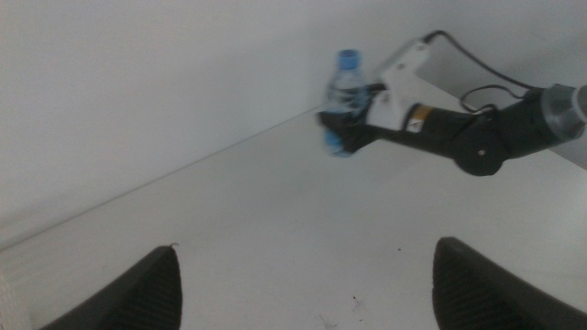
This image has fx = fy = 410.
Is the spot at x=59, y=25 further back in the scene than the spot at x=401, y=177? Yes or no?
No
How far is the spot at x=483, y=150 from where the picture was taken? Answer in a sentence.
From the lens, the spot at x=483, y=150 is about 0.456 metres away.
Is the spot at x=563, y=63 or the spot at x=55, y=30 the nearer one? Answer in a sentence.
Weighing the spot at x=563, y=63 against the spot at x=55, y=30 for camera distance, the nearer is the spot at x=55, y=30.
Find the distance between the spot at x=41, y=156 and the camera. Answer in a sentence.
The picture puts the spot at x=41, y=156 at a depth of 0.564 metres.
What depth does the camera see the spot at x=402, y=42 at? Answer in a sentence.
Along the camera's viewing axis, the spot at x=402, y=42 is 0.883 metres out.
